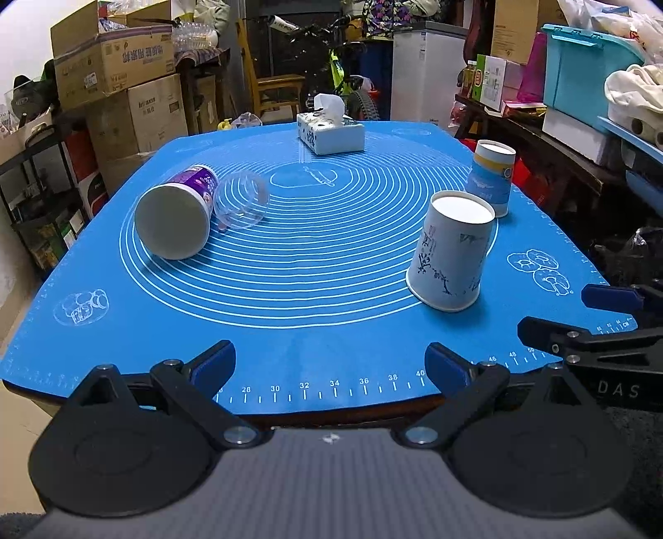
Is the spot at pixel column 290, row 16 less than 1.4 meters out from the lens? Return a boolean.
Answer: False
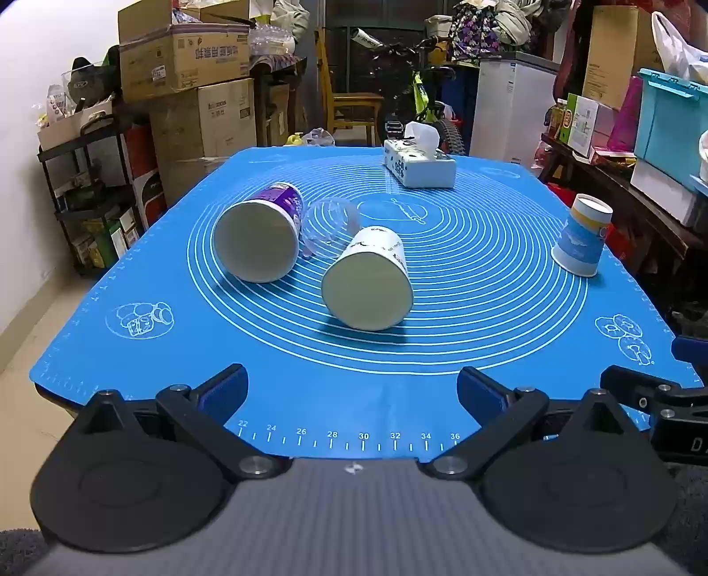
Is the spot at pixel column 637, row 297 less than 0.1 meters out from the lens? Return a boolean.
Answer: False
